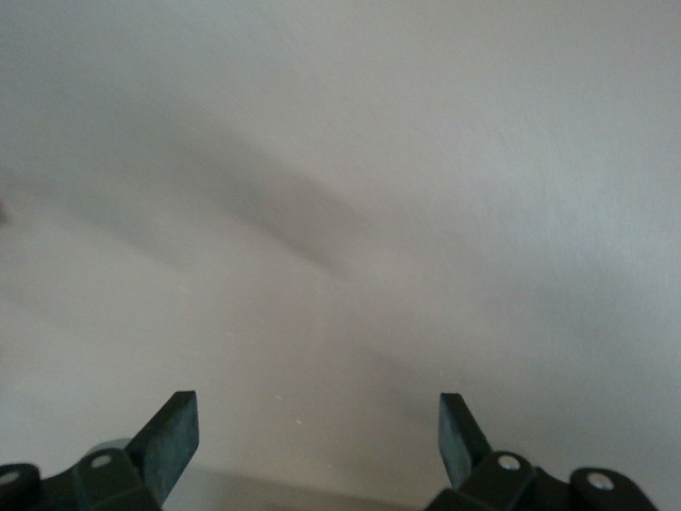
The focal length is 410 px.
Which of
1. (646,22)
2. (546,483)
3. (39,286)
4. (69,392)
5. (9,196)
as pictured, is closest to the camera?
(546,483)

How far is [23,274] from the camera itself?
0.270 meters

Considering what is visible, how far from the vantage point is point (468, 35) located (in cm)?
21.0

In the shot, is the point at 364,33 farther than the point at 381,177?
No

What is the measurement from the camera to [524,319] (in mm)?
265

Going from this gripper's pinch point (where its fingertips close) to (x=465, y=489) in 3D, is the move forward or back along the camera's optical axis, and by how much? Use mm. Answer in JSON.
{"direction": "back", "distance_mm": 75}

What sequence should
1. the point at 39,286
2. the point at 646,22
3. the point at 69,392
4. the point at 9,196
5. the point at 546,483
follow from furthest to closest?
the point at 69,392, the point at 39,286, the point at 9,196, the point at 646,22, the point at 546,483

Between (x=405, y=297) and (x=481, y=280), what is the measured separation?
0.157 feet

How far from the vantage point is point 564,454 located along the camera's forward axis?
0.303 metres

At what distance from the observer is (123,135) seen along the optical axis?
0.235 m

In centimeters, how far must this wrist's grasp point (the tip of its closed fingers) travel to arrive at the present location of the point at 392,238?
12.1

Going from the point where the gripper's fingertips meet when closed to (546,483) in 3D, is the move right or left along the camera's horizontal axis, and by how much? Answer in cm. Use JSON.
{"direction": "right", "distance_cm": 6.2}

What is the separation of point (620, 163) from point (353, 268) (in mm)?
163

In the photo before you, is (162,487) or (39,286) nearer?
(162,487)

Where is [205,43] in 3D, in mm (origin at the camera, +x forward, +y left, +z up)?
(216, 73, 115)

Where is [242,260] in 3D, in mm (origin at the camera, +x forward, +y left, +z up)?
(259, 64, 0)

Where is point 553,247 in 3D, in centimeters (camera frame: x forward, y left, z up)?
(24.7, -12.6, 0.8)

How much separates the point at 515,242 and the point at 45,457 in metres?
0.389

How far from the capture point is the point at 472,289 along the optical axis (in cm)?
25.9

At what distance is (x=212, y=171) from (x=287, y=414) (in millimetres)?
179

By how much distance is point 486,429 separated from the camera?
298mm

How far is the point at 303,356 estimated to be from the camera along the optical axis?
283mm

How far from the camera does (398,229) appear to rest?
0.248 m

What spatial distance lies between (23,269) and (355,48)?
252 millimetres

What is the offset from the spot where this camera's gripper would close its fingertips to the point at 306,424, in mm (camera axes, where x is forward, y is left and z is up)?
(140, 17, -59)

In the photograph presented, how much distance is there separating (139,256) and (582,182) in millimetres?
270

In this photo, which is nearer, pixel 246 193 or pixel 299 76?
pixel 299 76
